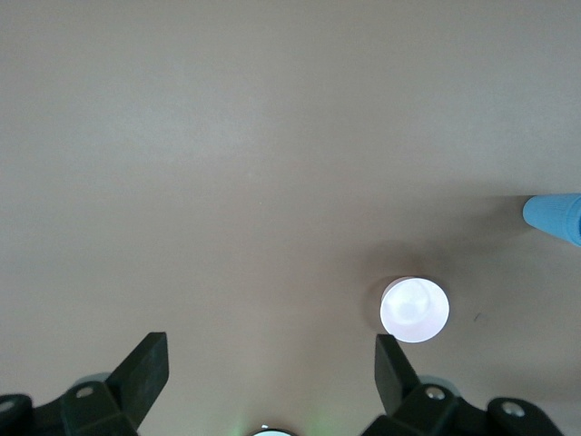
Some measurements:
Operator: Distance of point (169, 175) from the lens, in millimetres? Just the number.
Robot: 628
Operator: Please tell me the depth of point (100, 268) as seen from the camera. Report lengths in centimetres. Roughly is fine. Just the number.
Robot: 66
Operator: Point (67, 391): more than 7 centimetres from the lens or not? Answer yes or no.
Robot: yes
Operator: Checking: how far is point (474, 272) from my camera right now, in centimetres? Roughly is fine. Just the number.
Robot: 64
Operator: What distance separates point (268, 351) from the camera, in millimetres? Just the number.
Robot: 678
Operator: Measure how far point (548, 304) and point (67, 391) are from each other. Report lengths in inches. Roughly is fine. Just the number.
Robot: 30
